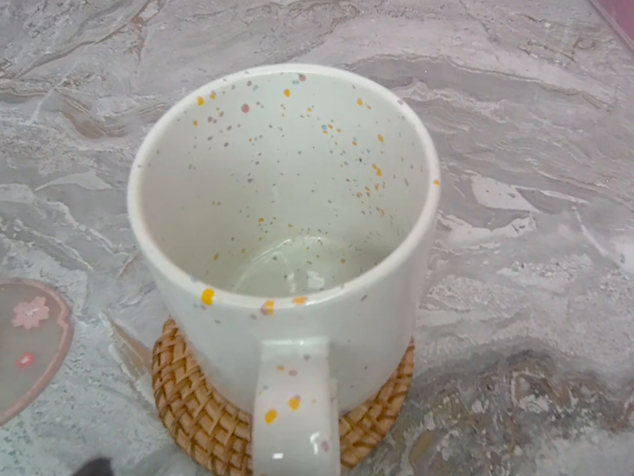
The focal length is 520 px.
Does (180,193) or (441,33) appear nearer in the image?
(180,193)

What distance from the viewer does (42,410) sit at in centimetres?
22.3

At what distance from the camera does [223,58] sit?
351 millimetres

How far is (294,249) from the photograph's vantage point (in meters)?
0.240

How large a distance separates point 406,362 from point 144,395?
0.349 ft

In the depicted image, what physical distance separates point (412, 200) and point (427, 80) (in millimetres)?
187

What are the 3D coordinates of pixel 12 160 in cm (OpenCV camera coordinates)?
(-16.4, -4.1, 30.3)

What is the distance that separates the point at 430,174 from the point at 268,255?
10.9 centimetres

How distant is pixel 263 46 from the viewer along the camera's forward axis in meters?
0.357

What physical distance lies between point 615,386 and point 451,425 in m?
0.072

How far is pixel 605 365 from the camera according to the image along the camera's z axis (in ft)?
0.711

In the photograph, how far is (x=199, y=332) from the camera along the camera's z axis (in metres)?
0.149

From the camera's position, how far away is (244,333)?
0.135 meters

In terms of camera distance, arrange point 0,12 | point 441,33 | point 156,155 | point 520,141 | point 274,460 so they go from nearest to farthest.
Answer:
1. point 274,460
2. point 156,155
3. point 520,141
4. point 441,33
5. point 0,12

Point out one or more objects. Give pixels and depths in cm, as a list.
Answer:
- white speckled mug (282, 234): 23.9 cm
- rattan mat (202, 412): 21.3 cm

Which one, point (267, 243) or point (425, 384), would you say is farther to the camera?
point (267, 243)

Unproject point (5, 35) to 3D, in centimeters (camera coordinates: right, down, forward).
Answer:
(-21.2, -13.2, 37.3)

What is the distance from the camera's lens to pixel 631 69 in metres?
0.329
